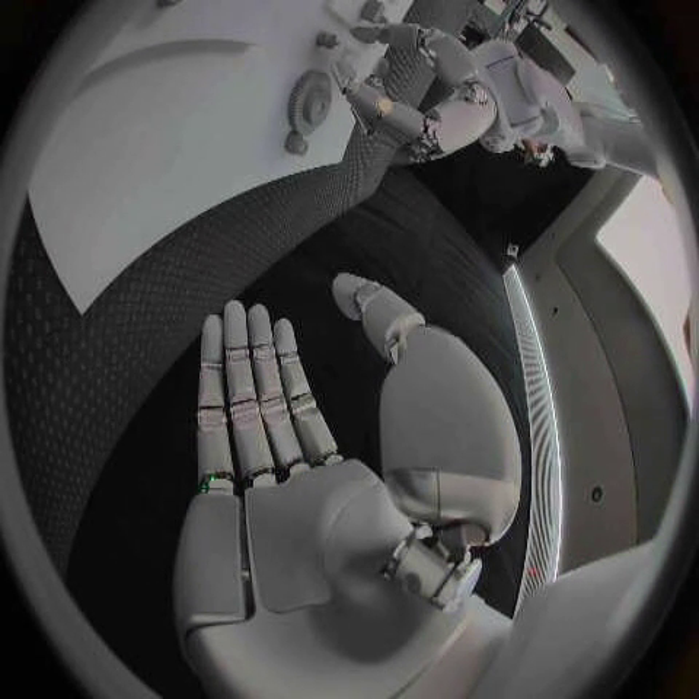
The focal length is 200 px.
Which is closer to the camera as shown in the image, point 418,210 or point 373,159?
point 373,159

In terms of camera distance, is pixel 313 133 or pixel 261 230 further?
pixel 261 230

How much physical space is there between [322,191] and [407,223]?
1412mm

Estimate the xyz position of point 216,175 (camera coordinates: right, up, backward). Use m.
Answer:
(-0.112, 0.120, -0.122)

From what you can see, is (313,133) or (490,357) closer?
(313,133)

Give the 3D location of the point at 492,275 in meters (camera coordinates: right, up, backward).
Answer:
(1.850, 0.723, -1.966)

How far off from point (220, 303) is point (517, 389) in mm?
1893

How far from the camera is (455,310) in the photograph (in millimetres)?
1213

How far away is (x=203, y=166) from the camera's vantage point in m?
0.105

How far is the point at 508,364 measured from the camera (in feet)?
4.239

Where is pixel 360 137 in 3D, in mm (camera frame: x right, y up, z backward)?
(31, 332, -299)

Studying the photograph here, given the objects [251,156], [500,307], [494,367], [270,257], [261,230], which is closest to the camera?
[251,156]

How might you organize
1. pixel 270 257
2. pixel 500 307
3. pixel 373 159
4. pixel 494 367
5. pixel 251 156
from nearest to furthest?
pixel 251 156 → pixel 270 257 → pixel 373 159 → pixel 494 367 → pixel 500 307

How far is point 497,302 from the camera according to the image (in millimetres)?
1682

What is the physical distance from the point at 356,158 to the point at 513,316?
2440 mm

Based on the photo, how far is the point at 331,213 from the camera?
43.7 cm

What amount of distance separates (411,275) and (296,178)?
1071mm

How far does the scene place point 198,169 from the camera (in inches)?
4.04

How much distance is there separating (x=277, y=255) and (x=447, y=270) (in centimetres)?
151.0

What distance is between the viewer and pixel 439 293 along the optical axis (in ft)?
3.987

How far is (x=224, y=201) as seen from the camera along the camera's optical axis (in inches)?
6.02

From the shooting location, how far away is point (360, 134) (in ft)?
0.957

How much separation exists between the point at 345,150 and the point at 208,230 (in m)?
0.279
